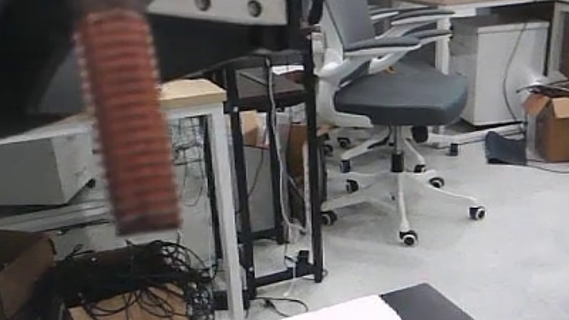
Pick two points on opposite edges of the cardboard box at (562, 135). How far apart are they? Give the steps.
Physical span ≈ 30.6 cm
Endpoints: (561, 160), (565, 96)
Span in the image = √((565 − 561)² + (160 − 96)²) = 64 px
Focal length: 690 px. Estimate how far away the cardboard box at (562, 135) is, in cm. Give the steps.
Depth = focal length × physical span / span in the image = 690 × 30.6 / 64 = 329.9 cm
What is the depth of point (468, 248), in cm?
254.4
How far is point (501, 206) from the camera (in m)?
2.87
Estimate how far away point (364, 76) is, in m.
2.76
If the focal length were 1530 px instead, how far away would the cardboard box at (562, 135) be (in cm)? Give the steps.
Depth = focal length × physical span / span in the image = 1530 × 30.6 / 64 = 731.5 cm
